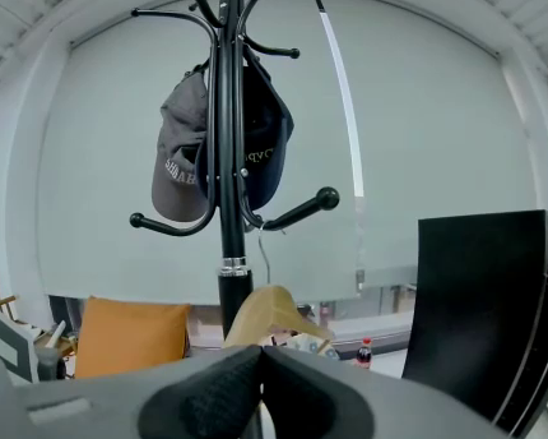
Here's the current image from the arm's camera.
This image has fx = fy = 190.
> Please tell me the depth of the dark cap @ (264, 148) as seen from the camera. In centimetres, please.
31.9 centimeters
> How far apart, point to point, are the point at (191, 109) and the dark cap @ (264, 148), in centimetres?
13.9 centimeters
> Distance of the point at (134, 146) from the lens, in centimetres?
71.8 centimeters
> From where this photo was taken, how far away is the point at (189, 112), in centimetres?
29.0 centimeters
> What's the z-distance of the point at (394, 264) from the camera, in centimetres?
70.4 centimeters
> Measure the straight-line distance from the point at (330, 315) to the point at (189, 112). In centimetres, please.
101.0 centimeters
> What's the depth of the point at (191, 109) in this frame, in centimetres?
29.0 centimeters
